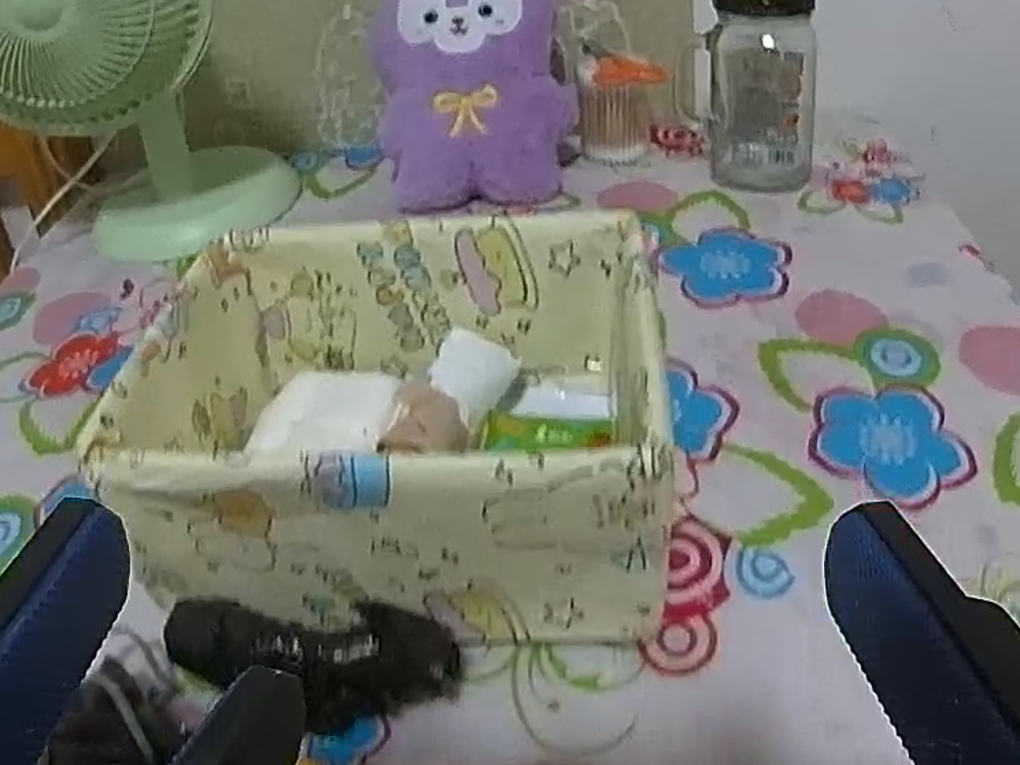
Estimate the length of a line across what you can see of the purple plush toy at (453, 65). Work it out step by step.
Actual span ≈ 12.6 cm
Endpoints: (379, 72), (550, 57)
Span in the image = √((550 − 379)² + (72 − 57)²) = 172 px
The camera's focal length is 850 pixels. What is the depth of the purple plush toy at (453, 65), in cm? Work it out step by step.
Depth = focal length × actual span / span in the image = 850 × 12.6 / 172 = 62.3 cm
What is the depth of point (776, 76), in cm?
53.6
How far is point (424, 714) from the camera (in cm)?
27.0
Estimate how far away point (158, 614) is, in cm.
31.5
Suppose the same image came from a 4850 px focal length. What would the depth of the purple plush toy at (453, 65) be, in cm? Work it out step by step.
Depth = focal length × actual span / span in the image = 4850 × 12.6 / 172 = 355.3 cm
